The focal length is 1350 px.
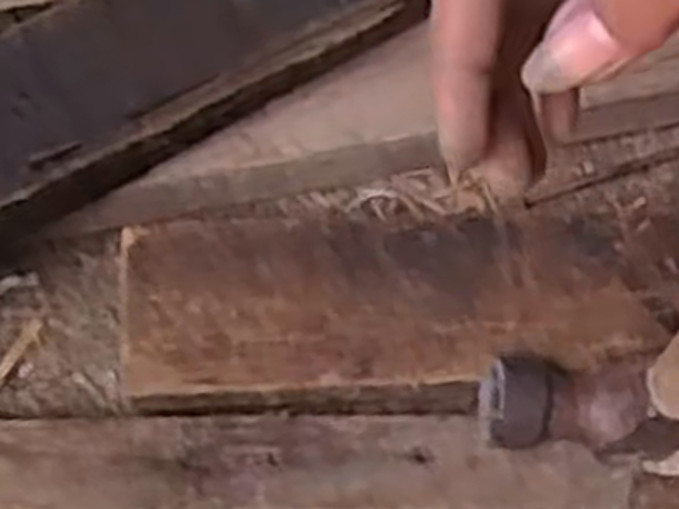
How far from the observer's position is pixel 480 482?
0.453m

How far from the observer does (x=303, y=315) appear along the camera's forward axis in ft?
1.499

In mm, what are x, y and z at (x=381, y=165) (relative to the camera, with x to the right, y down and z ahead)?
(16, -34, 505)

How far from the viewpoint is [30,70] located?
45.0 centimetres

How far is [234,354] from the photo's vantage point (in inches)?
17.96

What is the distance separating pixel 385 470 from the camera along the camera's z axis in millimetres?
457

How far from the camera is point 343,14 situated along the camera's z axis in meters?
0.455

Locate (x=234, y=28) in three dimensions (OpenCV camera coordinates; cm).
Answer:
(-3.5, -7.6, 45.6)

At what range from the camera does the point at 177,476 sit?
460mm

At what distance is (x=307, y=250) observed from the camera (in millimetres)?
461

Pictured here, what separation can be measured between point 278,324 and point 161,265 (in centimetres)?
4.5

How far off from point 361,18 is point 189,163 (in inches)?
3.13

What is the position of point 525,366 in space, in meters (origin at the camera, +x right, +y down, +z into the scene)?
(0.061, 0.036, 0.434)

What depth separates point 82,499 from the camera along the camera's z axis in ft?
1.499
